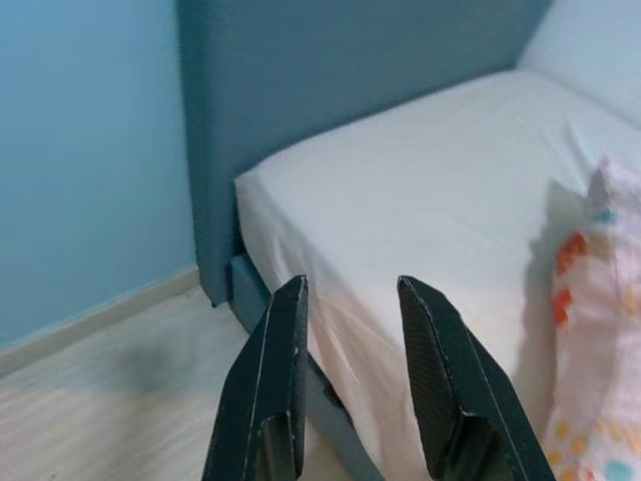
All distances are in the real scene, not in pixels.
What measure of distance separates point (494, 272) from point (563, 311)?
105mm

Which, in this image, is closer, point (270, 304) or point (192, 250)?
point (270, 304)

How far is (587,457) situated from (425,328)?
33.3 centimetres

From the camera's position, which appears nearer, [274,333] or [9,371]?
[274,333]

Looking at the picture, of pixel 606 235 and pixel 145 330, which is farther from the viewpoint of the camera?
pixel 145 330

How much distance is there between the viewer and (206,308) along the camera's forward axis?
92.4cm

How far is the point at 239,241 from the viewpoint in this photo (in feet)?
2.44

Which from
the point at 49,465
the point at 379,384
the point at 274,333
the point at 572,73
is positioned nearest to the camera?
the point at 274,333

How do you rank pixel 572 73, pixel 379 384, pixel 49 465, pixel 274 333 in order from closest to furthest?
pixel 274 333
pixel 379 384
pixel 49 465
pixel 572 73

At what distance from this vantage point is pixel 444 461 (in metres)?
0.08

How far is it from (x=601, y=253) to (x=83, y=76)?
2.155ft

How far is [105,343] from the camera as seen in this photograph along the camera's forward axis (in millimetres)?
847

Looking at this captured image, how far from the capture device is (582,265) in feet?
1.56

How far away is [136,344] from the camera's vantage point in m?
0.85

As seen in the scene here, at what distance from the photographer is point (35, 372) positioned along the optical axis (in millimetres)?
801

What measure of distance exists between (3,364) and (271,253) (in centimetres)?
63.6

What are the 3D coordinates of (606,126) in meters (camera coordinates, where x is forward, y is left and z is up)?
(0.885, -0.625, 0.236)

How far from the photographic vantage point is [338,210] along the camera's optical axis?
57.9 centimetres

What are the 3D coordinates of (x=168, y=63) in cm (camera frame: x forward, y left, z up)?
(55.2, 20.9, 23.4)

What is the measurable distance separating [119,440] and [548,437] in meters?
0.73

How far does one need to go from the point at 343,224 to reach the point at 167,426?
1.790 ft

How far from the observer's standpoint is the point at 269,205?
581 mm

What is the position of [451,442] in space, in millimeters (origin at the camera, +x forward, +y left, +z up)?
(72, -23, -37)
